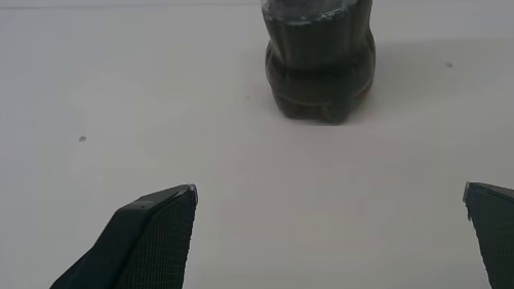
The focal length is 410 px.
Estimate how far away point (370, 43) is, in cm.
21.1
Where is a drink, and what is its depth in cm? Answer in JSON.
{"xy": [316, 12], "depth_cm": 18.0}
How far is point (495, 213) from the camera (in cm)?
9.0
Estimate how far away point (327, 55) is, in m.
0.193
